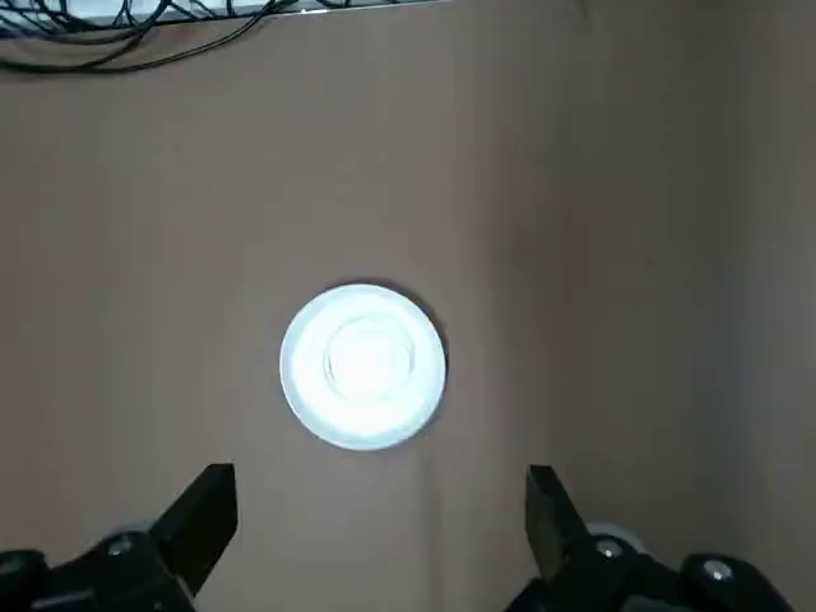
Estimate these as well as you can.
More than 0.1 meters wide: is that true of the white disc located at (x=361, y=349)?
yes
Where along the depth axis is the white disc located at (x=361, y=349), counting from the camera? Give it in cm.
~56.5 centimeters
